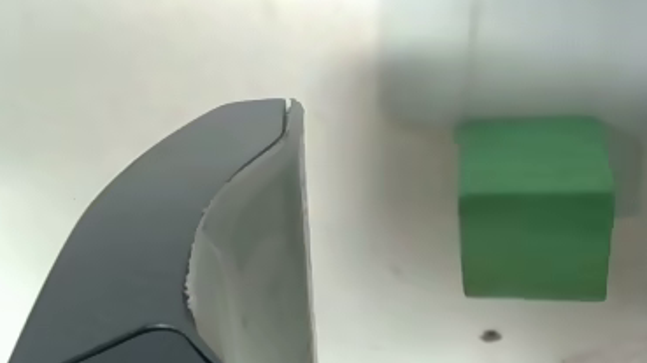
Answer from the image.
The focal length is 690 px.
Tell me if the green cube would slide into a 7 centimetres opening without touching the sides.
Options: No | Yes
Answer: Yes
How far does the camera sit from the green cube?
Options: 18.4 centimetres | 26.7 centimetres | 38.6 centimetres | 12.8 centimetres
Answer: 18.4 centimetres
